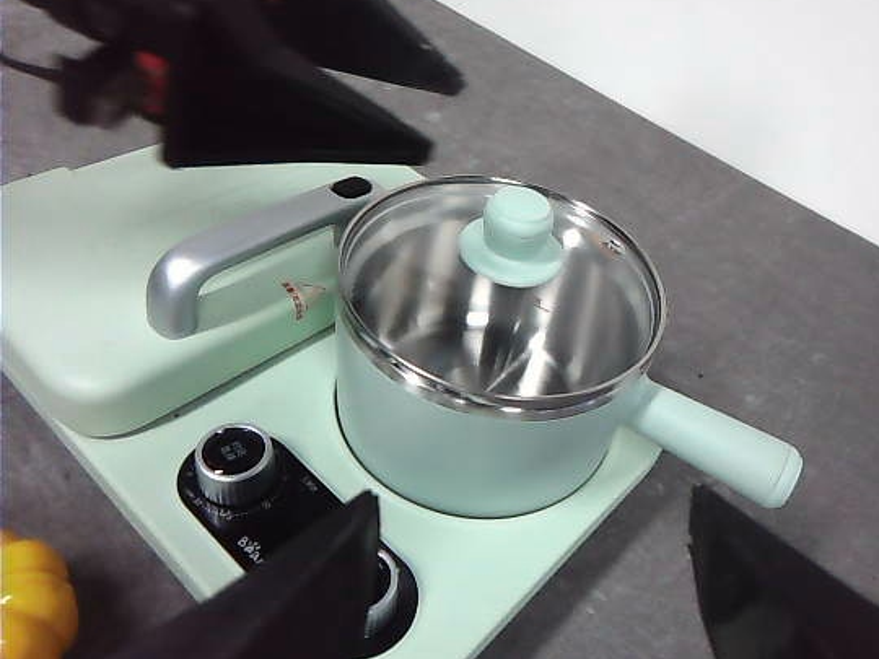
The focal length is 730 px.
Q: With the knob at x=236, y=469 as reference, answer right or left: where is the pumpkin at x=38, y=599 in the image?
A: left
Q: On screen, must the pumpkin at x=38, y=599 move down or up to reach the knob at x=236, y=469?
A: up
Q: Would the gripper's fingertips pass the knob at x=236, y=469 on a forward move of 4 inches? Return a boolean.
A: false
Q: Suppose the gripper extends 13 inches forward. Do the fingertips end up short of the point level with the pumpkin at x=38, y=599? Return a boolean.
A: false
